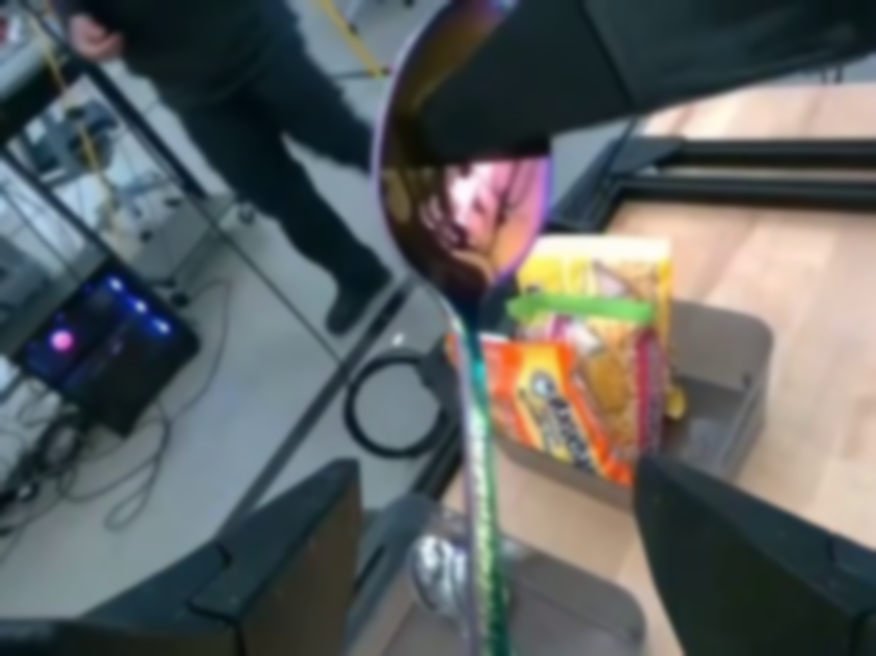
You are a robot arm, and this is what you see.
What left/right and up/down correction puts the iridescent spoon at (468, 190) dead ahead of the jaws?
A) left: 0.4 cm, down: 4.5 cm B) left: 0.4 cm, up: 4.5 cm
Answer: B) left: 0.4 cm, up: 4.5 cm
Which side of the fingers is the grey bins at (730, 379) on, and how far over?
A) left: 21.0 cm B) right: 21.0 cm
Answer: B) right: 21.0 cm
